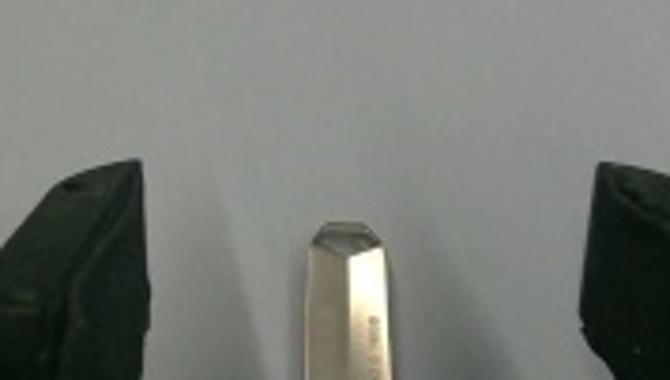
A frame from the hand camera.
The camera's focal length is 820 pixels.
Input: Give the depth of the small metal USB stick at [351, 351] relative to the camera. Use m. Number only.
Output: 0.119
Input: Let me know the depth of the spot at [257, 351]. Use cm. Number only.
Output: 12.1
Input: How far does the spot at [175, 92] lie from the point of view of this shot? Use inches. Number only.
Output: 5.7
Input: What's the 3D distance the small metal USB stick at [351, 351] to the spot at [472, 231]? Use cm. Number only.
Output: 3.0
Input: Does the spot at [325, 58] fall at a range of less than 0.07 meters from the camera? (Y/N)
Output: N
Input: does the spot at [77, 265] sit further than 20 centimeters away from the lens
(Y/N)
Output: N
